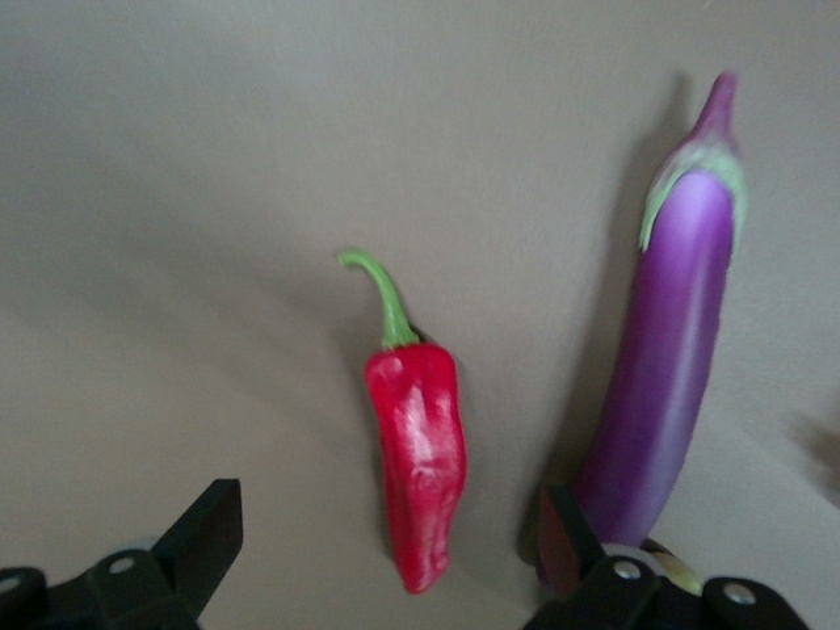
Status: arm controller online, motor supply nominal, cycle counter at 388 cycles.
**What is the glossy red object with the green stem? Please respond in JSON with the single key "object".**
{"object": "red pepper"}

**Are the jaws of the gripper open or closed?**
The gripper is open.

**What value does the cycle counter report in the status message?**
The cycle counter reports 388 cycles.

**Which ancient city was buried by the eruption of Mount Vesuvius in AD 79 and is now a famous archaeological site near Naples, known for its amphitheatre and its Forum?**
Pompeii

**Please say distance from gripper finger tip until the eggplant at [663, 381]. Use inches. No need to be exact. Leave out the unit.**
5

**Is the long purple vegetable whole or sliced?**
Whole

